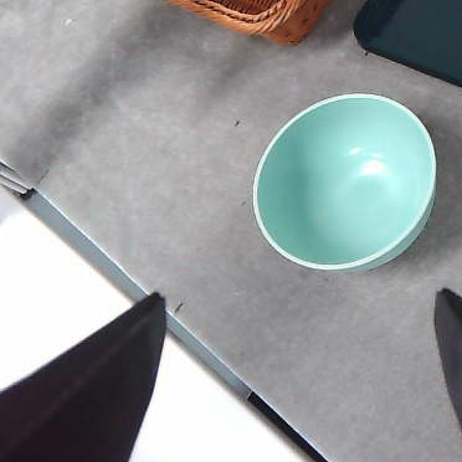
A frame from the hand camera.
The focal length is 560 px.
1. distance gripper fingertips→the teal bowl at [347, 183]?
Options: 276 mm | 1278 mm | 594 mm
276 mm
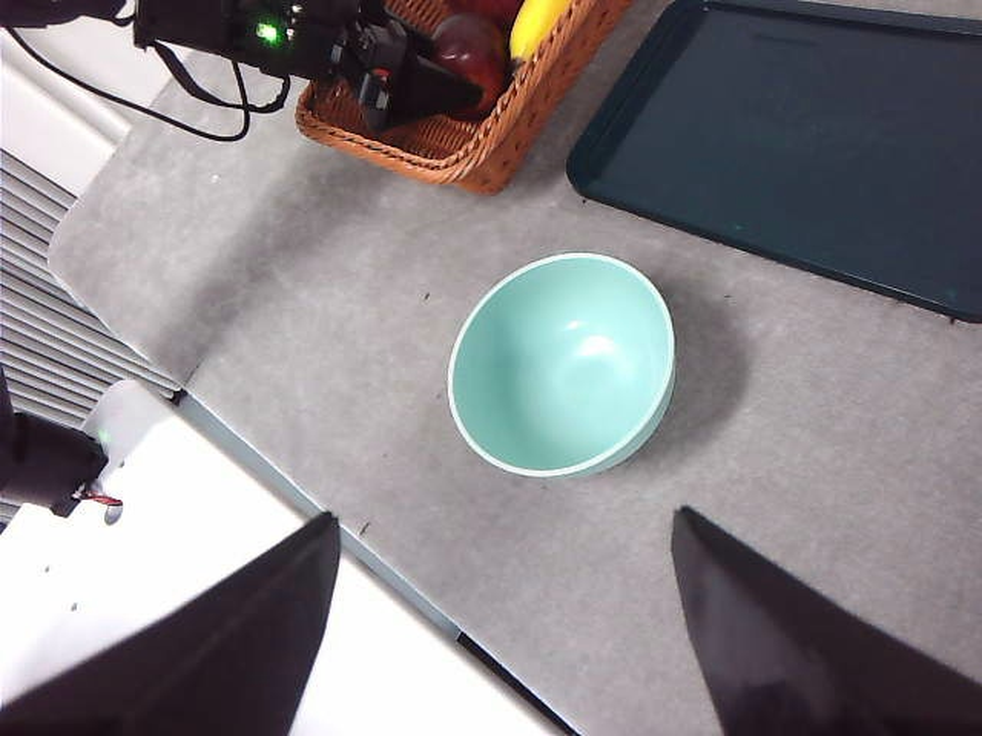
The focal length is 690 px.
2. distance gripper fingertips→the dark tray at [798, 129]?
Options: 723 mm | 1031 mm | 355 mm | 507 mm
355 mm
